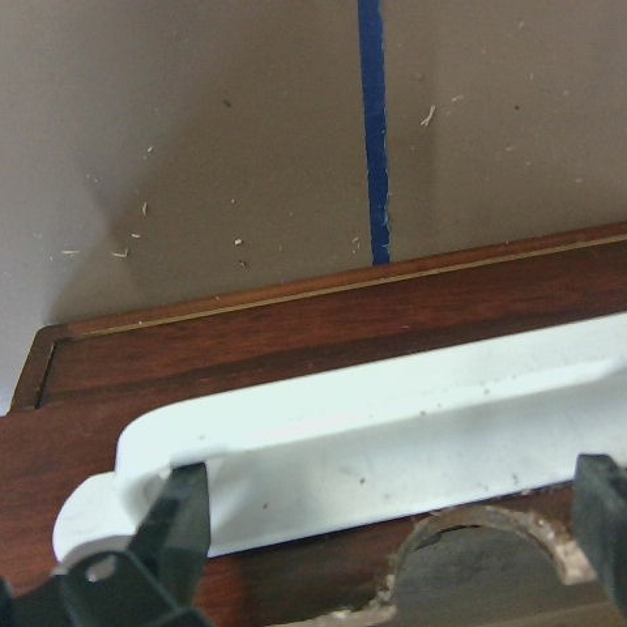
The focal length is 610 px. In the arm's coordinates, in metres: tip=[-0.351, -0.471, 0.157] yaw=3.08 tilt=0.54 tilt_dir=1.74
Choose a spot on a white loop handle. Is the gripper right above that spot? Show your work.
White loop handle: pixel (440, 431)
Going straight down, the gripper lands at: (384, 433)
Gap right in the image ≈ 0.016 m
Gap up in the image ≈ -0.005 m
Image right, in the arm's axes = (cos(yaw), sin(yaw)) = (cos(3.08), sin(3.08)) = (-0.998, 0.062)
Image up, in the arm's axes = (-sin(yaw), cos(yaw)) = (-0.062, -0.998)
Move = gap right · image right + gap up · image up = 0.016 · (-0.998, 0.062) + (-0.005) · (-0.062, -0.998) = (-0.016, 0.006) m
Goal = tip + move = (-0.351, -0.471) + (-0.016, 0.006) = (-0.367, -0.465) m
Distance to move = √((-0.016)² + 0.006²) = 0.017 m
Lined up (within 0.02 m)? 0.017 < 0.02, so yes
